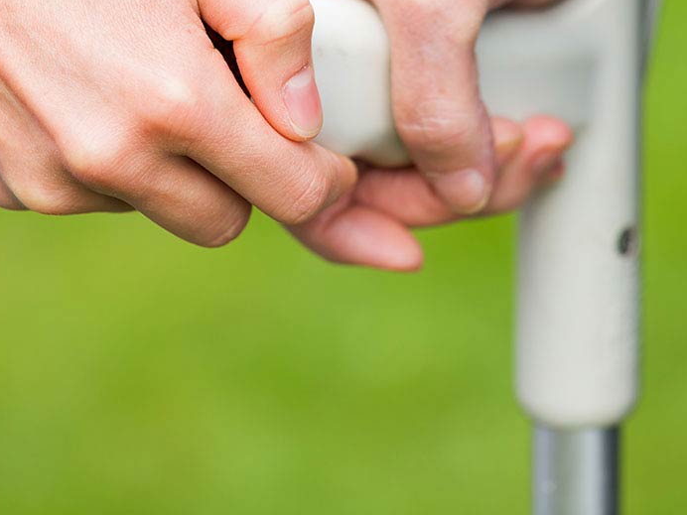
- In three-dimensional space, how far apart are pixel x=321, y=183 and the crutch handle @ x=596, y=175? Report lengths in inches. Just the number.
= 4.2
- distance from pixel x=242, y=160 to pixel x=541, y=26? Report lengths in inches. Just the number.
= 4.5
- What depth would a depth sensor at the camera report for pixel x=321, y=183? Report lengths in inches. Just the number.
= 24.8
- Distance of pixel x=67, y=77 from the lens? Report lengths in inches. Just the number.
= 23.8
